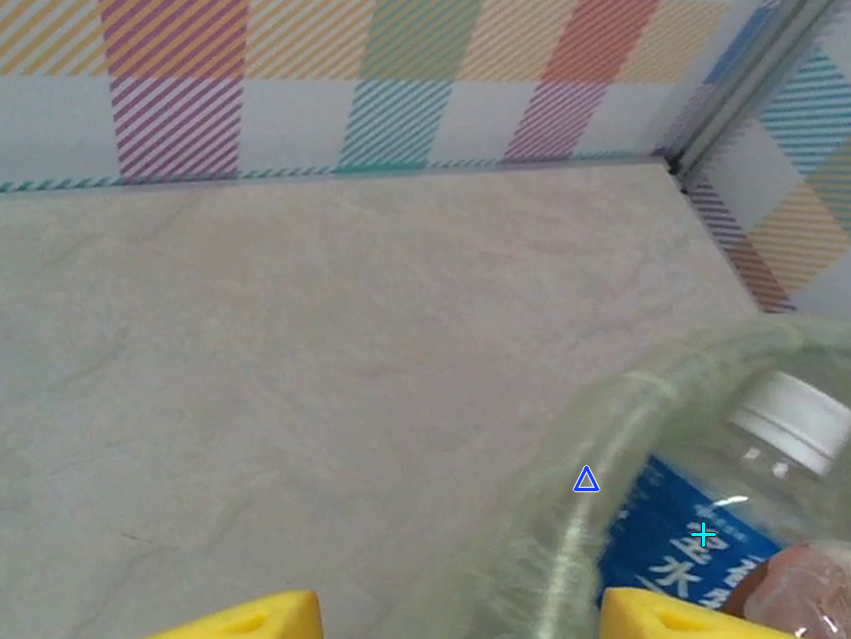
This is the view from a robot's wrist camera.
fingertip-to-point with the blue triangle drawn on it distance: 0.067 m
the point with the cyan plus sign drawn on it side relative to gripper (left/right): right
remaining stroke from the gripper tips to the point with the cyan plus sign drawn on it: 0.074 m
